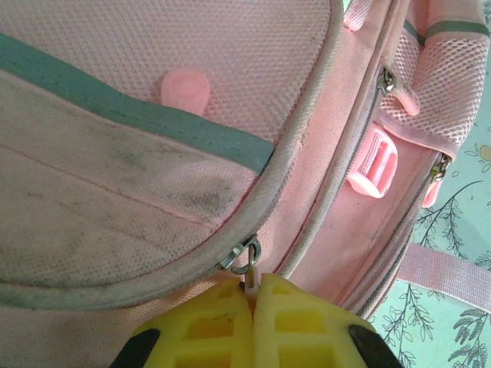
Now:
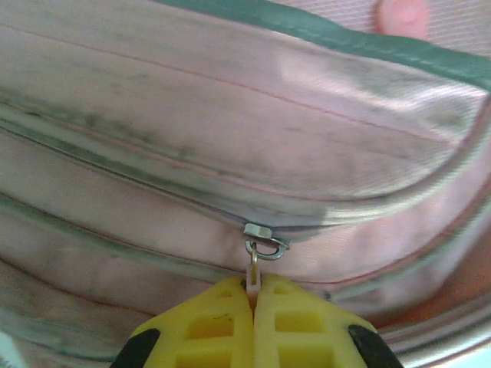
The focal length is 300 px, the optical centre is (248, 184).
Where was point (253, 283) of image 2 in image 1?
on the gripper
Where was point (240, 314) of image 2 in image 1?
on the gripper
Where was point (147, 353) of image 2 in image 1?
on the gripper
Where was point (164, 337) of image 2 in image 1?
on the gripper
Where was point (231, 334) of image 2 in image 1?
on the gripper
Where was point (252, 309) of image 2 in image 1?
on the gripper
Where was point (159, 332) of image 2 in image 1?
on the gripper
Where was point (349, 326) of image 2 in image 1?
on the gripper
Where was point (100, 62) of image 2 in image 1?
out of view
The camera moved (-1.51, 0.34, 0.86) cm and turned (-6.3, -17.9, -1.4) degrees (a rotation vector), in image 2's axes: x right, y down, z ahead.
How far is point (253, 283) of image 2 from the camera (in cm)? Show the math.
In image 1: it moves with the camera, so can't triangulate
Depth by eye ~ 8.4 cm
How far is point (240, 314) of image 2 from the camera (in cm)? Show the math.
In image 1: it moves with the camera, so can't triangulate
Depth by eye ~ 6.9 cm
